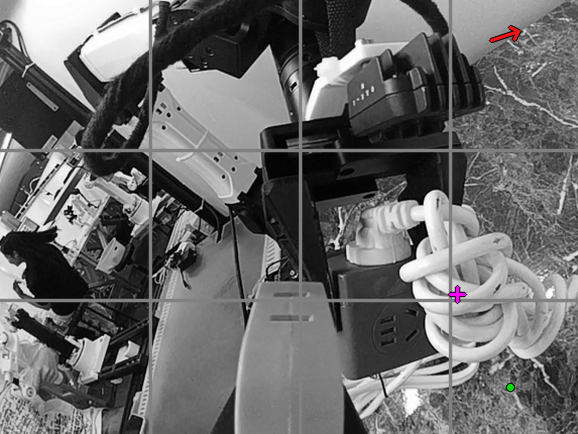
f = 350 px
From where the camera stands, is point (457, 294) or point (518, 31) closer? point (457, 294)
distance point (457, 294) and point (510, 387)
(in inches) 8.2
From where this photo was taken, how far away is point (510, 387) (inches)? 9.5
